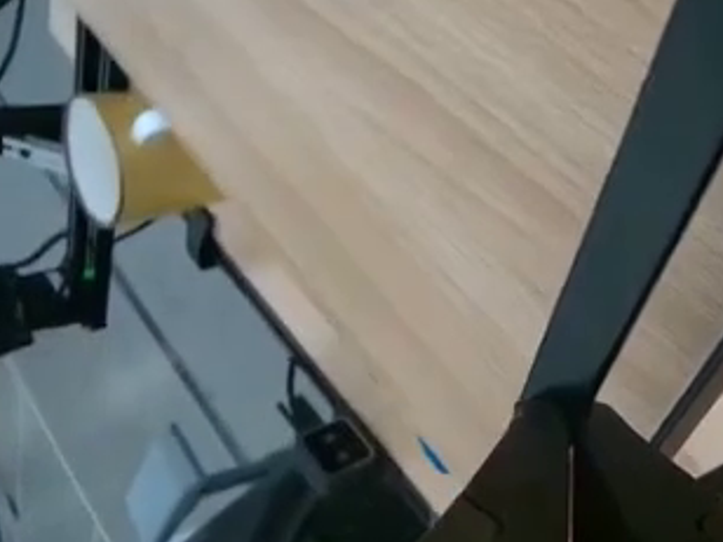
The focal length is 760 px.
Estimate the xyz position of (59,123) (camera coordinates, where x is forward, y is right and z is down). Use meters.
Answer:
(0.788, -0.278, -0.139)

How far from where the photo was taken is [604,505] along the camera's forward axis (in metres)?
0.08

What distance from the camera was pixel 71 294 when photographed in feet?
3.08

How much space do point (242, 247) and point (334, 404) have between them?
16.8 cm

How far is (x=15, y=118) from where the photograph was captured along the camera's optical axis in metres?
0.77

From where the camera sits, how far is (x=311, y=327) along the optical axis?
0.63 meters

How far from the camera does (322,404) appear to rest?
0.62 metres

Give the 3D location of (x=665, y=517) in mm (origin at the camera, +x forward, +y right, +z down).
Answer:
(66, 28, 23)

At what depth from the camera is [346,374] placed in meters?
0.60

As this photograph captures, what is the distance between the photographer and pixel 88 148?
0.58 meters

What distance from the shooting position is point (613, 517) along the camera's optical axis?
0.239 ft

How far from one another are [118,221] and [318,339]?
0.17 meters

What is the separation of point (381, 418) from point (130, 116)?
0.27 m

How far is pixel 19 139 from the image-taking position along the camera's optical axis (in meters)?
0.77

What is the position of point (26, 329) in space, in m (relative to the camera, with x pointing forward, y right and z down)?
(0.912, -0.359, 0.066)
